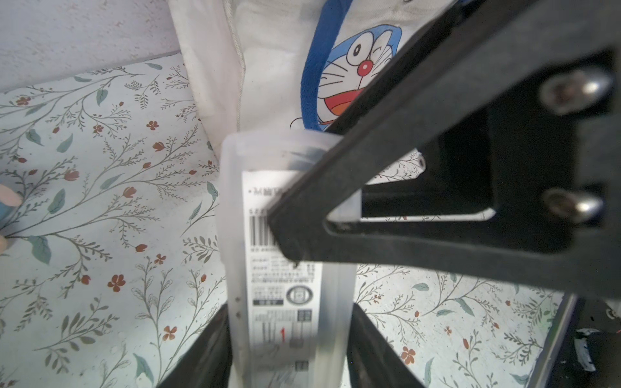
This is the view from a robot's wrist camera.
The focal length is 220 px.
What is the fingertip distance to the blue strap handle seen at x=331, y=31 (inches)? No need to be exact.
6
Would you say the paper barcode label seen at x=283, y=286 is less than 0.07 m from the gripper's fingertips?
Yes.
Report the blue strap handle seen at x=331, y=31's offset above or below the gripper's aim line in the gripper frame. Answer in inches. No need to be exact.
4 up
